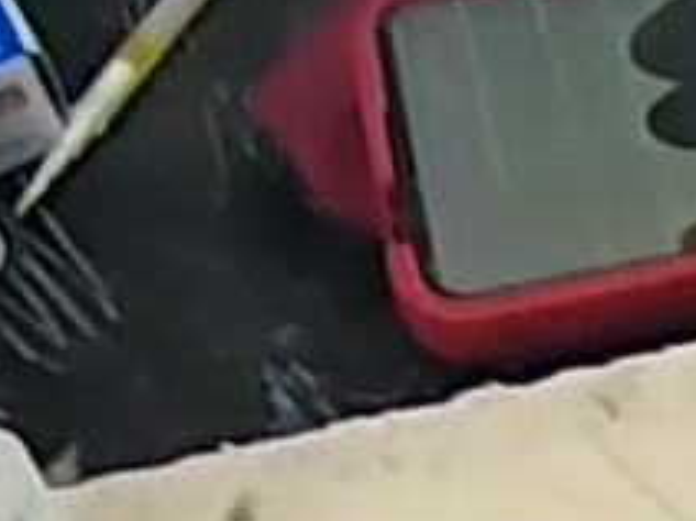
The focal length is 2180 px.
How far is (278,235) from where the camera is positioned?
0.375m

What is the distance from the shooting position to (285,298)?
36.4 cm

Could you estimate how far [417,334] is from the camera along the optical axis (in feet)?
1.126

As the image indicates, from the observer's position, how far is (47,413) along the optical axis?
0.356 metres

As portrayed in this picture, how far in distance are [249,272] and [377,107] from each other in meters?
0.035

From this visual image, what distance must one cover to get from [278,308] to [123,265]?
0.031 m

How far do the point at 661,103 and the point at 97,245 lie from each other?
99mm

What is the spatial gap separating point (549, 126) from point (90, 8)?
11.7 centimetres

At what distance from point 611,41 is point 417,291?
6.1 cm

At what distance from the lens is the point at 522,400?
309 millimetres

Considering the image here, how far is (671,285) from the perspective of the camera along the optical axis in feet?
1.080

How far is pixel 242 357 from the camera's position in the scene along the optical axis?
355mm

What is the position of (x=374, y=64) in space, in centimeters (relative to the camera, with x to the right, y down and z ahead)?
(0.5, -3.3, 37.4)

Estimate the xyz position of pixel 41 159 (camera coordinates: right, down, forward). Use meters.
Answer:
(-0.054, -0.018, 0.396)

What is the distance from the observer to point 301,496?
0.998 ft

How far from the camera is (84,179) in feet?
1.281

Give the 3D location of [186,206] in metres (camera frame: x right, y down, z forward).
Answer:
(-0.028, -0.009, 0.385)

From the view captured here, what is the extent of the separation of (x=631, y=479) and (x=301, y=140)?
10.7cm
